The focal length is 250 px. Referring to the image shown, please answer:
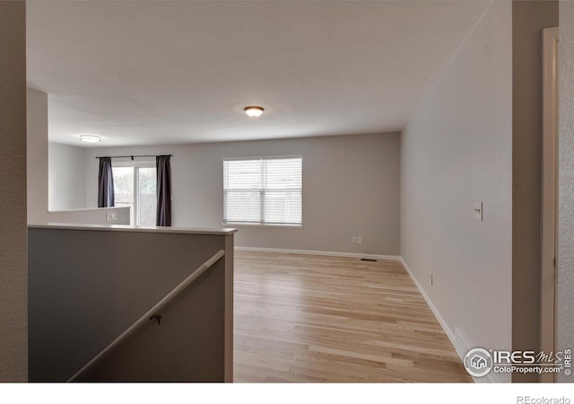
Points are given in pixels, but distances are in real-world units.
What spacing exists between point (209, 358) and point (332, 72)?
2555mm

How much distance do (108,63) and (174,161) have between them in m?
3.88

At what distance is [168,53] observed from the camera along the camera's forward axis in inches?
79.4

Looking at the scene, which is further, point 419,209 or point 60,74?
point 419,209

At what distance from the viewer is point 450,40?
1847 mm

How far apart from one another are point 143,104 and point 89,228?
82.2 inches

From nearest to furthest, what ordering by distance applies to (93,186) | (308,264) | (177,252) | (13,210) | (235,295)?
(13,210)
(177,252)
(235,295)
(308,264)
(93,186)

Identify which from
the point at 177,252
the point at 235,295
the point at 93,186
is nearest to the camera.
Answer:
the point at 177,252

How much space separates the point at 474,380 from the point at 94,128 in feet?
19.9

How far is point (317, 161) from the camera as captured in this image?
511 centimetres

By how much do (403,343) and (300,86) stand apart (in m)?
2.65

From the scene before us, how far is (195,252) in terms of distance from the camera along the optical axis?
1.62 m

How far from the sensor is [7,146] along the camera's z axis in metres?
0.70

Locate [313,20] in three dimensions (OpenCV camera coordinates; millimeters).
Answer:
(176, -1205, 1627)

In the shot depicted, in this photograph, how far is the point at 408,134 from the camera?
3.92 m

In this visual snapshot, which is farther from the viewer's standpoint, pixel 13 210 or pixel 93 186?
pixel 93 186

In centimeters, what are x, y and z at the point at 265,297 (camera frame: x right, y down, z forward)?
(-27, 119, 306)

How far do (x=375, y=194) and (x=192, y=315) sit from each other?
4105mm

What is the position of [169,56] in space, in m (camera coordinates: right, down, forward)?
(-0.99, -1.22, 2.06)

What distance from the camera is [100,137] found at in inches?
201

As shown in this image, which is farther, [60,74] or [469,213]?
[60,74]

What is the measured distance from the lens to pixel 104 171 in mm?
6156

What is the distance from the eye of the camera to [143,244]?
5.65 ft
